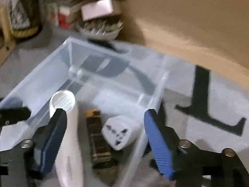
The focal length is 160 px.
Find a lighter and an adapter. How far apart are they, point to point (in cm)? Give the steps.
Lighter: at (97, 135), depth ≈ 19.5 cm
Adapter: at (119, 132), depth ≈ 18.4 cm
Difference across the image ≈ 2.8 cm
Depth difference = 19.5 - 18.4 = 1.1 cm
Distance = √(difference across the image² + depth difference²) = √(2.8² + 1.1²) = 3.0 cm
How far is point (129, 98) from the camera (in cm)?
26.3
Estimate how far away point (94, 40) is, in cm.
34.7
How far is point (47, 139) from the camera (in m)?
0.08
